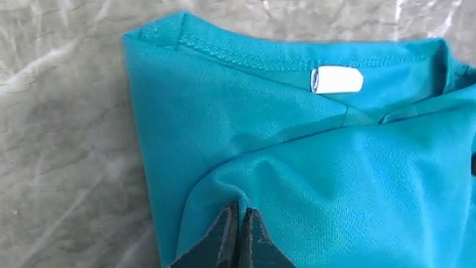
If x were measured rightward from the left edge, which of the cloth at x=357, y=179 and the image centre would have the higher x, the object or the centre?

the object

If you swept your gaze across the photo from one side edge to the other, which edge, left or right, should you start from to reach the cloth at x=357, y=179 as early as possible?

right

